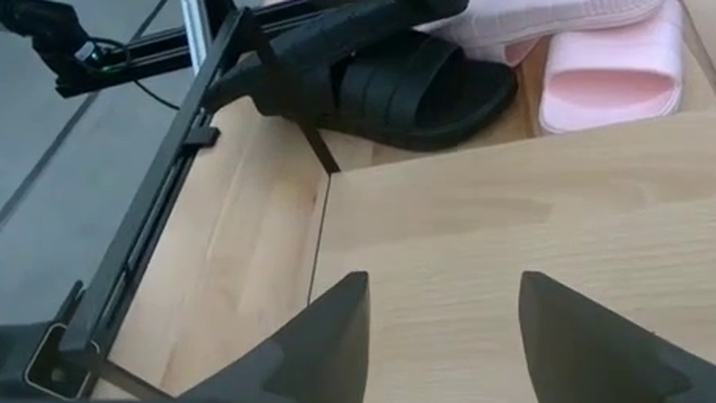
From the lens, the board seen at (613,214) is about 10.7 inches away.
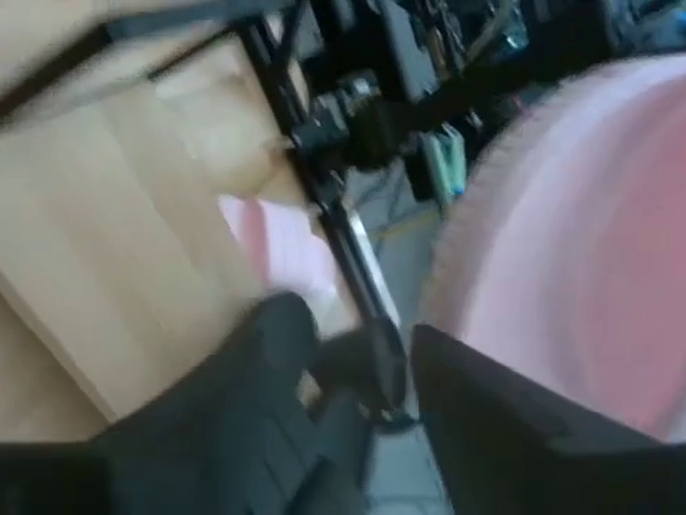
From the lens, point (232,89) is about 22.0 inches away.
